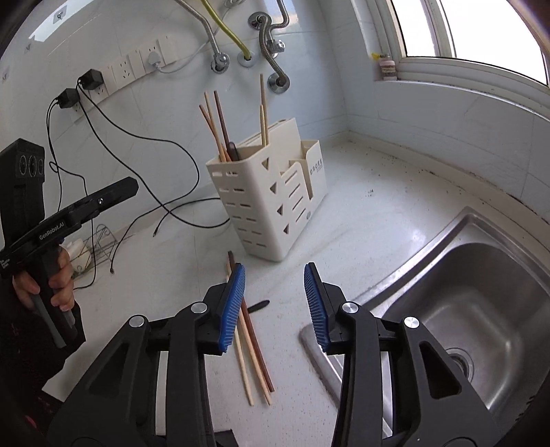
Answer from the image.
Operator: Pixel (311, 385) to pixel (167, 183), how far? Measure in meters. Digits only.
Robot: 0.572
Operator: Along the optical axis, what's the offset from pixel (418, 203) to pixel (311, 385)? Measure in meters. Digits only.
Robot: -0.171
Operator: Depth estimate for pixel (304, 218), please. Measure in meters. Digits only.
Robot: 0.362
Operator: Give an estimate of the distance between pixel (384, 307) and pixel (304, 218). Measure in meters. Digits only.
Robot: 0.199
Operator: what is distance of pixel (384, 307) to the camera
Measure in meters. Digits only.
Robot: 0.217
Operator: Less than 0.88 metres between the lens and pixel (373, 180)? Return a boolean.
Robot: True
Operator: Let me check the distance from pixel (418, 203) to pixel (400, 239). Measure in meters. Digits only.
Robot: 0.110
